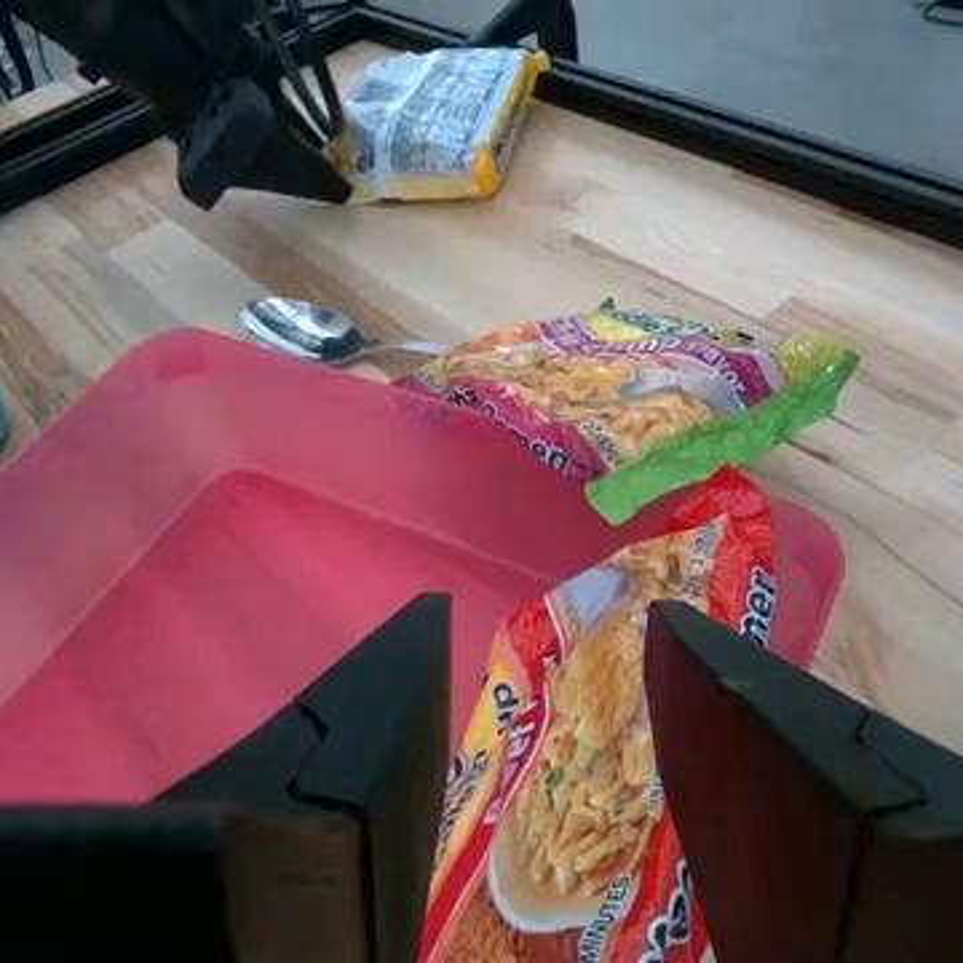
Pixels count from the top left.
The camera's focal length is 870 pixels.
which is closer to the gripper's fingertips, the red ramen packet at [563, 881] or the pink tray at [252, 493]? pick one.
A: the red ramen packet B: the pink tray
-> A
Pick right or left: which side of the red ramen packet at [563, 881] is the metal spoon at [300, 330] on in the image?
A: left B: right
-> A
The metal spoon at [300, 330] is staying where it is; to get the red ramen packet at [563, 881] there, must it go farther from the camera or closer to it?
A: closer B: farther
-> B
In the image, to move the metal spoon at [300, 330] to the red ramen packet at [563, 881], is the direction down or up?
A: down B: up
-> A
